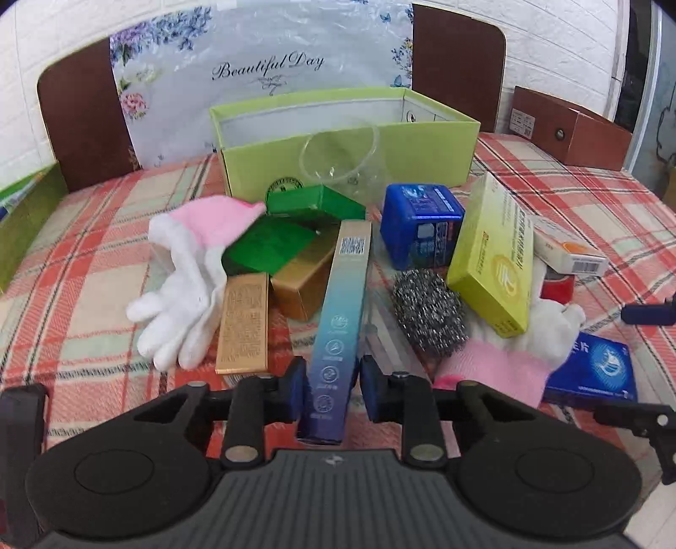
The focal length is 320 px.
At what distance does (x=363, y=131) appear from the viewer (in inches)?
9.88

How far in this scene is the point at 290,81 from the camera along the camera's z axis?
407 mm

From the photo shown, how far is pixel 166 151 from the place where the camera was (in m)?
0.429

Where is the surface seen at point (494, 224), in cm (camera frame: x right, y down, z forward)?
(11.4, -4.3, 19.8)

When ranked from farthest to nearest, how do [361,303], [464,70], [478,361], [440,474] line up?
[464,70] > [478,361] > [361,303] > [440,474]

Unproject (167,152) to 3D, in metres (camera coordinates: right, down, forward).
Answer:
(-0.272, -0.220, 0.430)

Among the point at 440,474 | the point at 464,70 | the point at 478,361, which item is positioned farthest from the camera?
the point at 464,70

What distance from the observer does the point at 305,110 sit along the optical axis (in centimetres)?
35.9

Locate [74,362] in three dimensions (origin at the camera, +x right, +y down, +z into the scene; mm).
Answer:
(-206, 61, 182)

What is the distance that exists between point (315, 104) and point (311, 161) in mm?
164

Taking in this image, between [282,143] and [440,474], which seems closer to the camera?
[440,474]

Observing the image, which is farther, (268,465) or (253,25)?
(253,25)

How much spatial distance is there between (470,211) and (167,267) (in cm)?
25.6

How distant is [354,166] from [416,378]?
227 millimetres

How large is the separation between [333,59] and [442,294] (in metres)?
0.420

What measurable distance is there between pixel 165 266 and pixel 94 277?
8.9 centimetres

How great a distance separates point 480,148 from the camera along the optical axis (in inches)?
17.54

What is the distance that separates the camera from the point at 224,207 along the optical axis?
9.70 inches

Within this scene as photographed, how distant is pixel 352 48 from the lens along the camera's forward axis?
1.267ft

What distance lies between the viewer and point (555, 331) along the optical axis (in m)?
0.177

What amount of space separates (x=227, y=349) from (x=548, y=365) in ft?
0.665

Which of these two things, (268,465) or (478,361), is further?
(478,361)

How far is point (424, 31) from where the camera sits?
37.8cm
